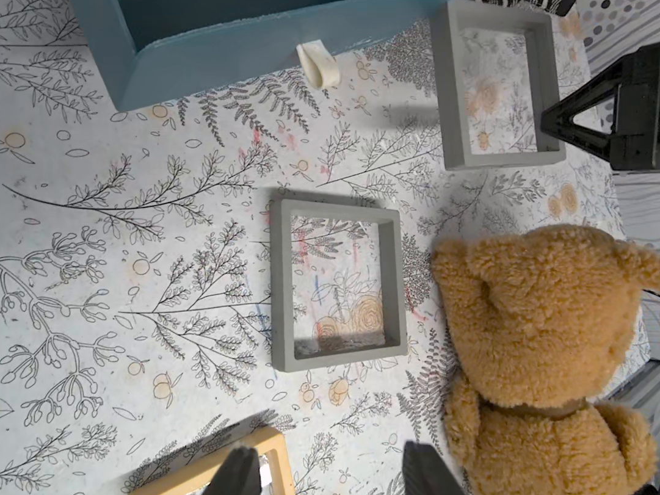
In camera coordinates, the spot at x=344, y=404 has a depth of 319mm.
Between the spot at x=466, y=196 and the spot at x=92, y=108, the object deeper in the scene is the spot at x=466, y=196.
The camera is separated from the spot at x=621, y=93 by 259mm.
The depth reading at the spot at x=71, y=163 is 232mm.
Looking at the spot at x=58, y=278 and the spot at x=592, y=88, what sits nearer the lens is the spot at x=58, y=278.
